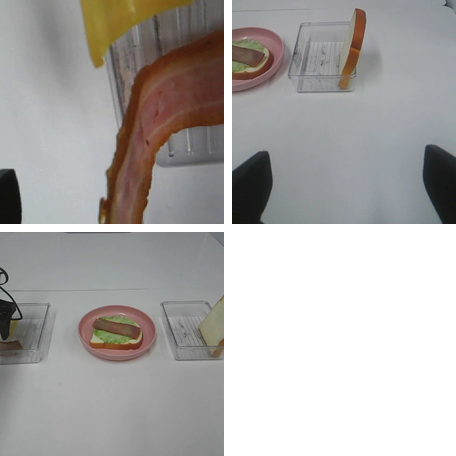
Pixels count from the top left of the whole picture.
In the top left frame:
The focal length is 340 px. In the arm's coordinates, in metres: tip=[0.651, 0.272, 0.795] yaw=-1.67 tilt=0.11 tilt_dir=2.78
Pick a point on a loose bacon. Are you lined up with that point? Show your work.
Loose bacon: at (196, 98)
Going straight down, the gripper lands at: (146, 155)
Gap right in the image ≈ 0.023 m
Gap up in the image ≈ 0.008 m
Image right, in the arm's axes = (cos(yaw), sin(yaw)) = (cos(-1.67), sin(-1.67)) = (-0.099, -0.995)
Image up, in the arm's axes = (-sin(yaw), cos(yaw)) = (0.995, -0.099)
Move = gap right * image right + gap up * image up = 0.023 * (-0.099, -0.995) + 0.008 * (0.995, -0.099) = (0.006, -0.024) m
New position = tip + move = (0.651, 0.272) + (0.006, -0.024) = (0.657, 0.248) m
Length of the move = sqrt(0.006^2 + (-0.024)^2) = 0.025 m
Lined up (within 0.02 m)? 0.025 >= 0.02, so no
